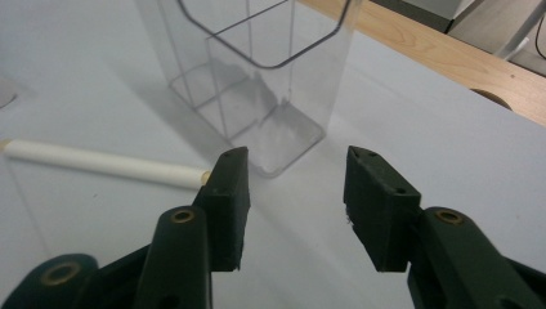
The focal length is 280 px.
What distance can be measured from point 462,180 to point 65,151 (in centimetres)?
25.7

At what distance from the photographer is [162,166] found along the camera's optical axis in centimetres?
17.4

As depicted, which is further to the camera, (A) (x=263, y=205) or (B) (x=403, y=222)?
(A) (x=263, y=205)

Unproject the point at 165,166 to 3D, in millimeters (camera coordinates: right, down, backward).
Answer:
(-67, 8, -174)

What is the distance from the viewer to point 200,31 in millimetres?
129

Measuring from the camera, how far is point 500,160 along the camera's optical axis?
18.9 centimetres

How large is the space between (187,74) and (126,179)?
0.256ft

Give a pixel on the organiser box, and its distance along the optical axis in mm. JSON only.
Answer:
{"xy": [258, 77], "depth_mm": 116}

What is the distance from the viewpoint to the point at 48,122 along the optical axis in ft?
0.676

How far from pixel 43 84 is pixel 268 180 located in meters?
0.209

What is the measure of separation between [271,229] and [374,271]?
59 mm

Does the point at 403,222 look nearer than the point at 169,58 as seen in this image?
Yes

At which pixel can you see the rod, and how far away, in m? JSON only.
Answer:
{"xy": [103, 165], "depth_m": 0.177}

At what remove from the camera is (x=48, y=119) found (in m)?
0.208

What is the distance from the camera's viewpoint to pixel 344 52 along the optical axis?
5.53 inches

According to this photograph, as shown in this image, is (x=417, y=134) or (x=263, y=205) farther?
(x=417, y=134)

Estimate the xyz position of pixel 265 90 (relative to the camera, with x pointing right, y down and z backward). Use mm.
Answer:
(-3, -27, -121)

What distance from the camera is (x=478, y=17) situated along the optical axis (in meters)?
1.472

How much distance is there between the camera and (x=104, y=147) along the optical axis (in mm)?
194
